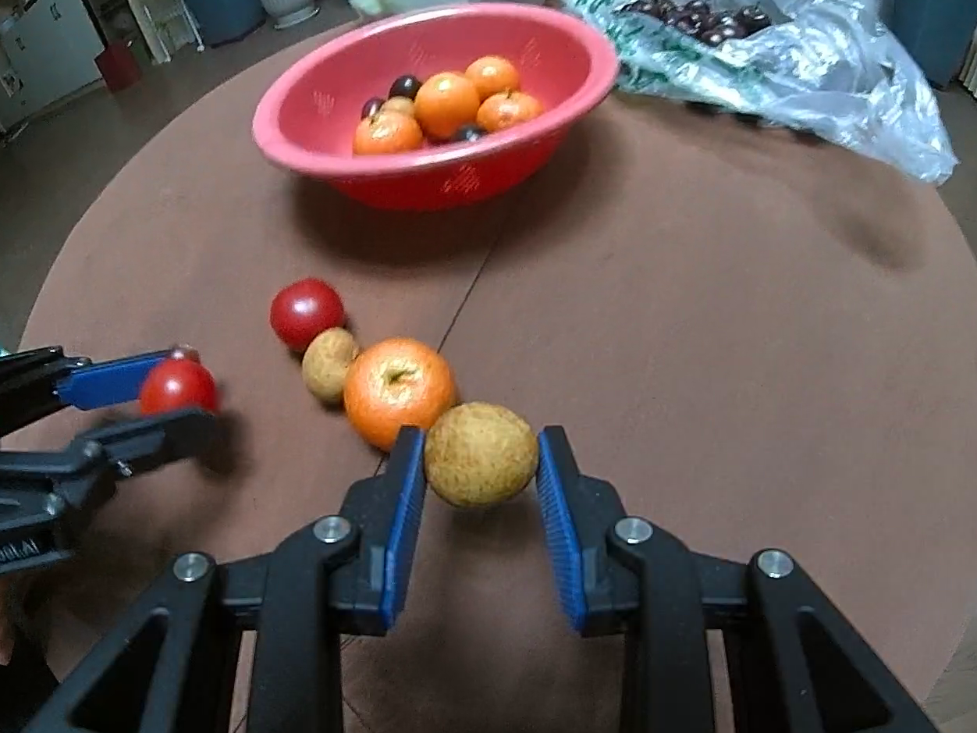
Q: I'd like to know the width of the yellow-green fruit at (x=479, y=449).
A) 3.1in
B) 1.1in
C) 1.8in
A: B
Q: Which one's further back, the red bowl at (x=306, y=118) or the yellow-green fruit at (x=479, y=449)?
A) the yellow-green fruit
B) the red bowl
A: B
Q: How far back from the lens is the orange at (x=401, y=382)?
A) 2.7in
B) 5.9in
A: B
